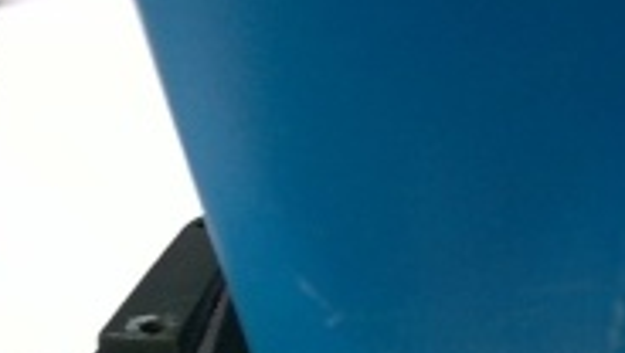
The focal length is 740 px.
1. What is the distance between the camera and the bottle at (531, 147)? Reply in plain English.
The depth is 42 mm.
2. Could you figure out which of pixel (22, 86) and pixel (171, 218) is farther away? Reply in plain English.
The farther one is pixel (22, 86).
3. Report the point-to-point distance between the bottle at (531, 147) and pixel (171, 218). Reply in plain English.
They're about 200 mm apart.
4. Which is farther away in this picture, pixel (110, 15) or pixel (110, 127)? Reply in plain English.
Looks like pixel (110, 15).
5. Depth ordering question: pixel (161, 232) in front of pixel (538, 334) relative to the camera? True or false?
False.
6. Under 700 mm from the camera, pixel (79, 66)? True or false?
True.
